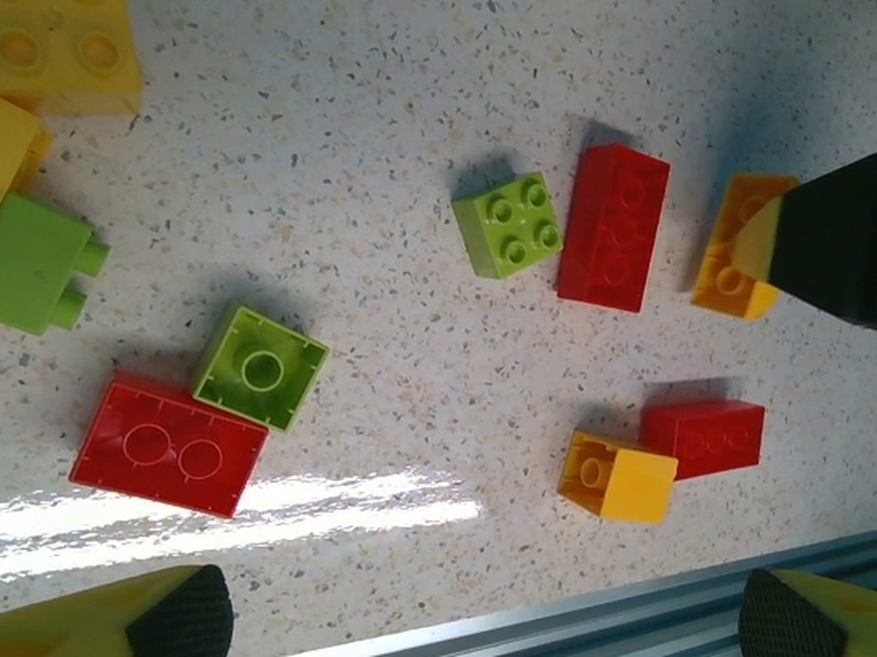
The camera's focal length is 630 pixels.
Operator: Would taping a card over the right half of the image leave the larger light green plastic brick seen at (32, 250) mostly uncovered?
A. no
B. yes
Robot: B
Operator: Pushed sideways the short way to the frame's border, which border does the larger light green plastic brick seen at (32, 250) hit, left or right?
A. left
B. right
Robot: A
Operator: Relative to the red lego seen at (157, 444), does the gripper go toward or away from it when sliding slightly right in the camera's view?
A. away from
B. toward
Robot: A
